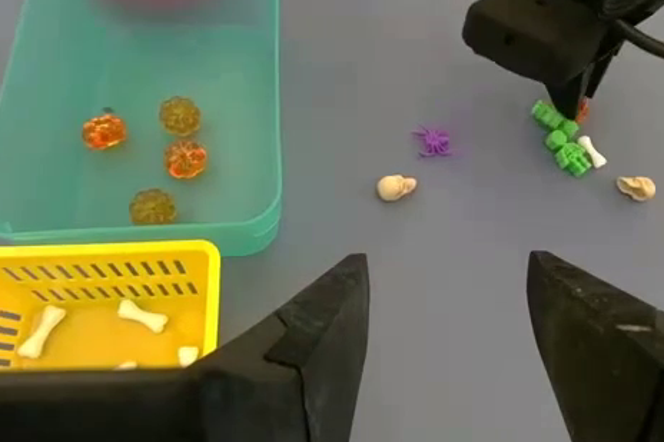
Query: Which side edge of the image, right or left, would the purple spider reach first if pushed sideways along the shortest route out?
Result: right
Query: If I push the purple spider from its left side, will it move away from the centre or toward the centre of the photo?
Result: away from the centre
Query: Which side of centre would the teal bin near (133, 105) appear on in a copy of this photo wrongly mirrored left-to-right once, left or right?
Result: right
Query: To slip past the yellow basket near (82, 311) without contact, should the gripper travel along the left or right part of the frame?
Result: right
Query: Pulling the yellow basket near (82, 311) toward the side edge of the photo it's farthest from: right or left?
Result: right
